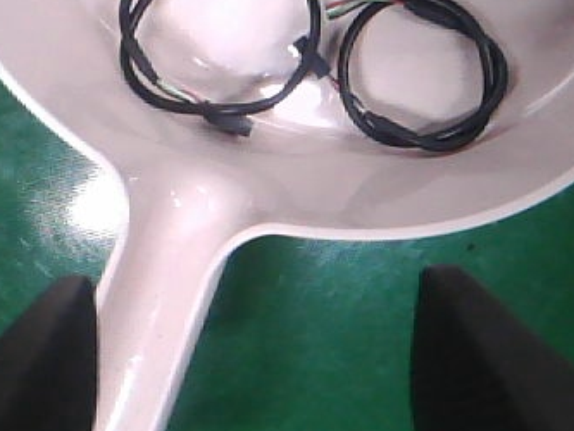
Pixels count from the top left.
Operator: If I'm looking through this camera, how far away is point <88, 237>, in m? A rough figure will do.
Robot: around 0.30 meters
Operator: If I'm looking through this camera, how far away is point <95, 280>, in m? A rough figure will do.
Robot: around 0.30 meters
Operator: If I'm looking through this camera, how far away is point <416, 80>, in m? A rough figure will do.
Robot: around 0.26 meters
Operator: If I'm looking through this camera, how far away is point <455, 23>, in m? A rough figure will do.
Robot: around 0.25 meters
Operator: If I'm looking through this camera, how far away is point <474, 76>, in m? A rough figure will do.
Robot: around 0.26 meters
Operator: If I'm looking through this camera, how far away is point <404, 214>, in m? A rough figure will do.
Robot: around 0.22 meters
